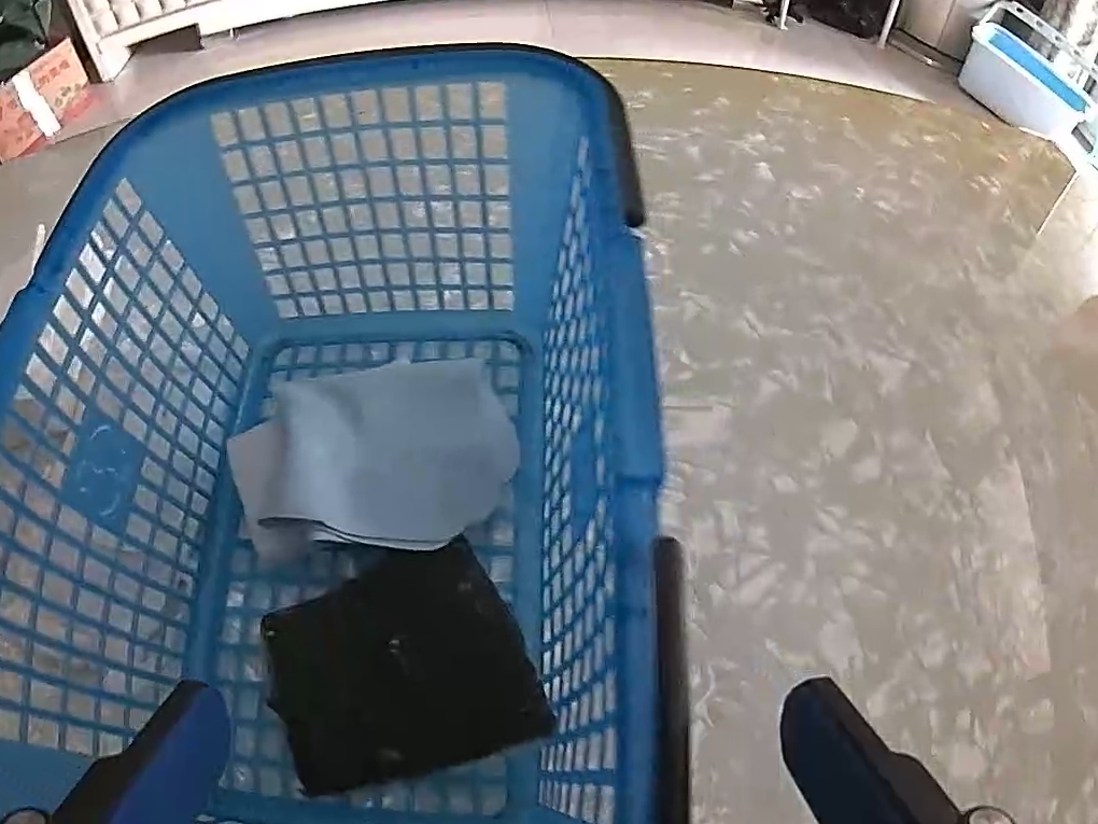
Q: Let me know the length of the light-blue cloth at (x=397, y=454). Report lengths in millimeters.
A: 105mm.
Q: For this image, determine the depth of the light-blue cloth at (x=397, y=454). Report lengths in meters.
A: 0.234m.
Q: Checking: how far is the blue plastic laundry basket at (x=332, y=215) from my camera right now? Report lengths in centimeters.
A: 23.0cm.
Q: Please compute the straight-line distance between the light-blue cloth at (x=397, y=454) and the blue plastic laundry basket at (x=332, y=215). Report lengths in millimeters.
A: 96mm.
